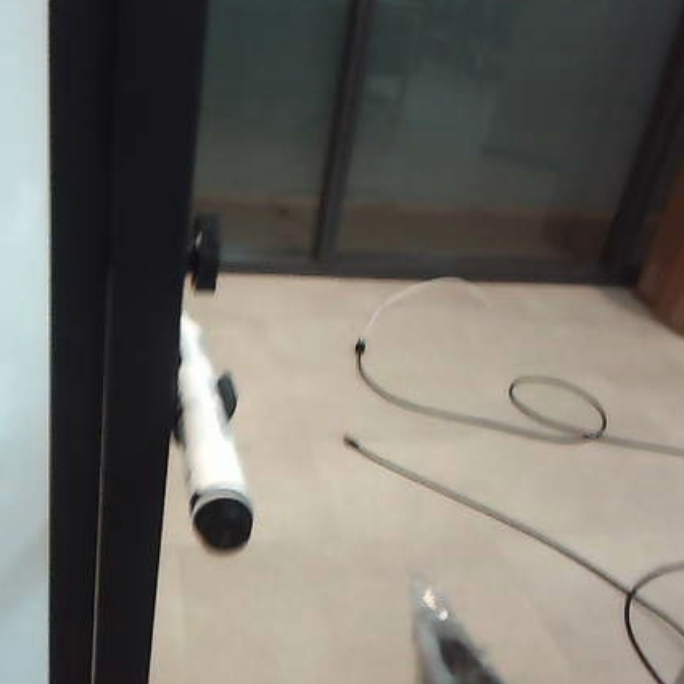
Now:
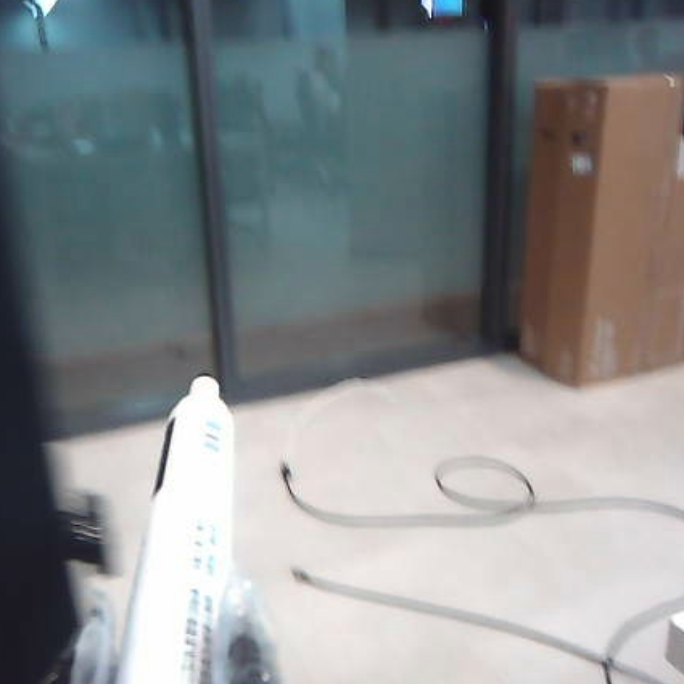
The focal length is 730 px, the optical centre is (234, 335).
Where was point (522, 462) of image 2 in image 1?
[603, 395]
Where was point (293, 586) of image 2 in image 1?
[341, 449]
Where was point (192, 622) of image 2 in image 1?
moved
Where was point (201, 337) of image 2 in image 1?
[309, 202]
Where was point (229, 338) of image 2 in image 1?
[336, 209]
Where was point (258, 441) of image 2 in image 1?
[339, 313]
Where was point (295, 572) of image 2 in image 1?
[346, 437]
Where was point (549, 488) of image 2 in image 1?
[624, 426]
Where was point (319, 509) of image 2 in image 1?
[384, 388]
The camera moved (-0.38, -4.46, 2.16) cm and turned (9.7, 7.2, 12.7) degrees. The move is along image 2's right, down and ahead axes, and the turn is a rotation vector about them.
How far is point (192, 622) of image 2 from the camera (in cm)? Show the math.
In image 1: it moved, so can't triangulate
Depth ≈ 10.3 cm
